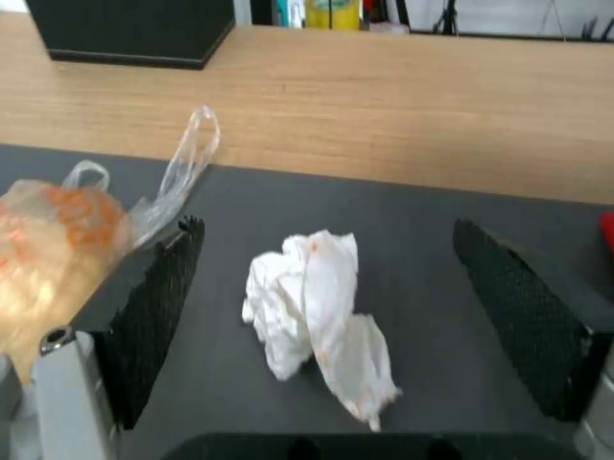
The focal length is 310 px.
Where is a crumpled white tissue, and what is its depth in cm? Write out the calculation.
Pixel: (320, 319)
Edges: (264, 354), (375, 321)
Apparent size = sqrt((375 - 264)**2 + (354 - 321)**2) = 116 px
Actual size ~ 4.8 cm
Distance from the camera = focal length * actual size / apparent size = 310 * 4.8 / 116 = 12.8 cm
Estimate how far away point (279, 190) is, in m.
0.212
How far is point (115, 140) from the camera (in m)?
0.264
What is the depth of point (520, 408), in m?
0.136
